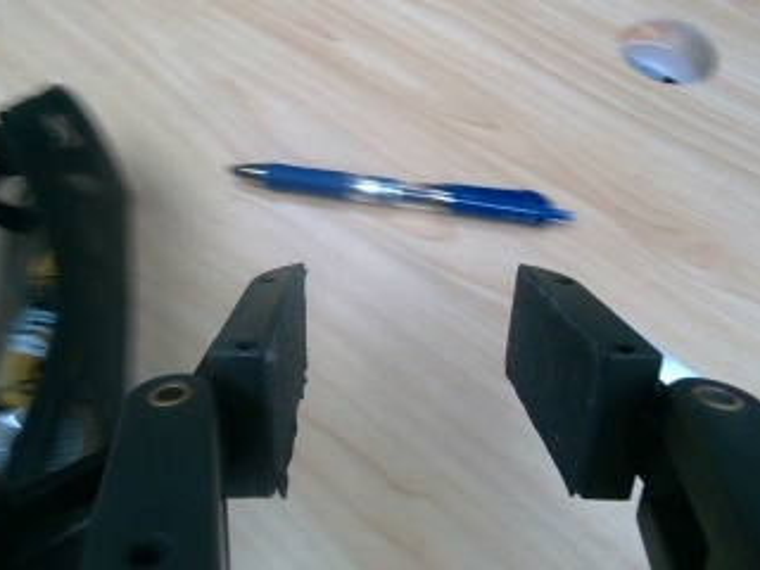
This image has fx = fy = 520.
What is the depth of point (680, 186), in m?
0.234
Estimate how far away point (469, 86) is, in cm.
25.9
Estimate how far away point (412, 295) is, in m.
0.210
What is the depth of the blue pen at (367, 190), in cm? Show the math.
Actual span ≈ 14.4 cm
Edge pixels: (237, 176), (568, 212)
Apparent span = √((568 − 237)² + (212 − 176)²) = 333 px
Distance from the camera = focal length × actual span ÷ apparent span = 520 × 14.4 ÷ 333 = 22.5 cm
